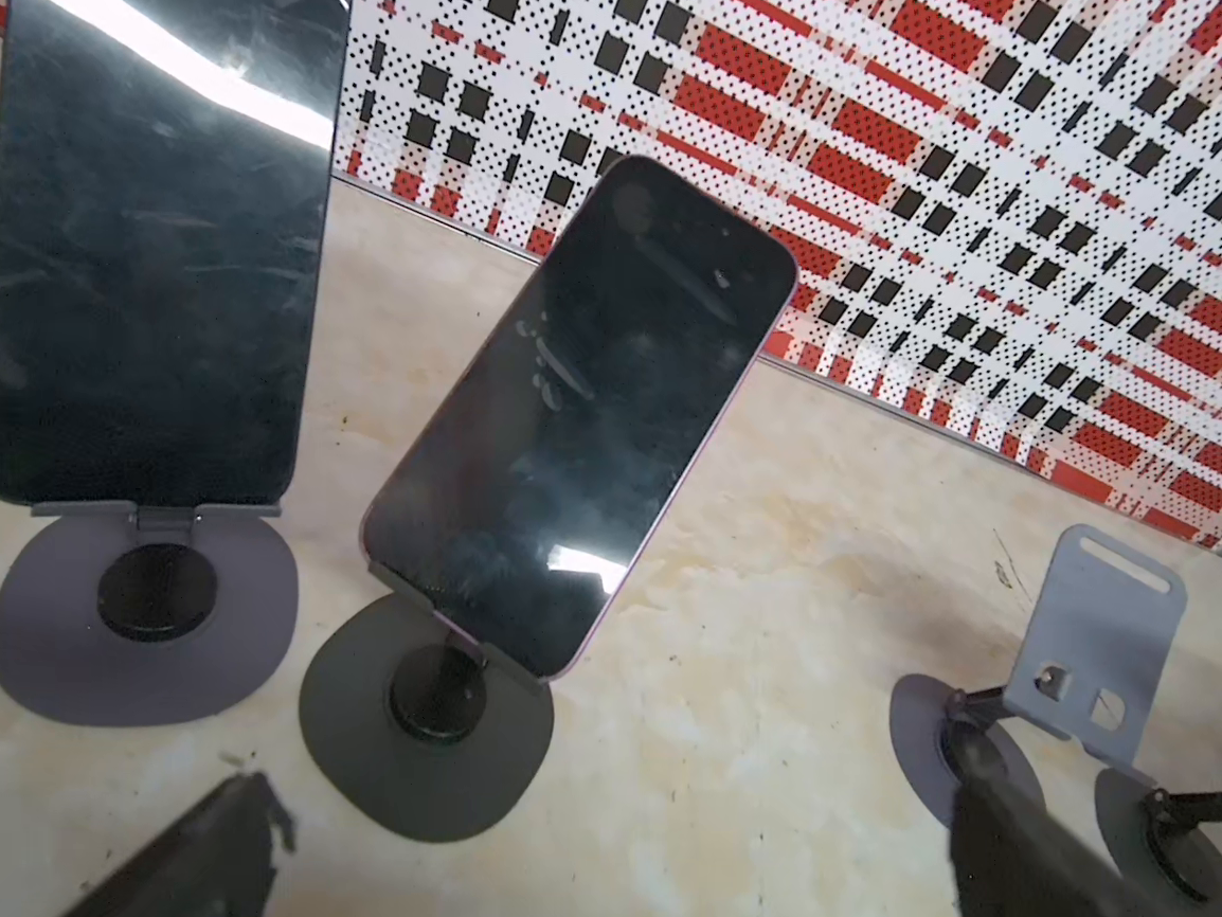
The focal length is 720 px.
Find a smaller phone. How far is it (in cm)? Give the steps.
Pixel: (572, 419)
Edge pixels: (447, 622), (718, 204)
Size in pixels = √((718 − 447)² + (622 − 204)²) = 498 px
Physical size ≈ 14.5 cm
Depth = focal length × physical size ÷ size in pixels = 720 × 14.5 ÷ 498 = 21.0 cm
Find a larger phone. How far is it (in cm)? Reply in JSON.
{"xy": [154, 221], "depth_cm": 17.9}
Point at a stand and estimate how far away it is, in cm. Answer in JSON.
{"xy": [143, 618], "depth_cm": 22.3}
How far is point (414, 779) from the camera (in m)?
0.23
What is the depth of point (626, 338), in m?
0.22
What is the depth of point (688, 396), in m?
0.22
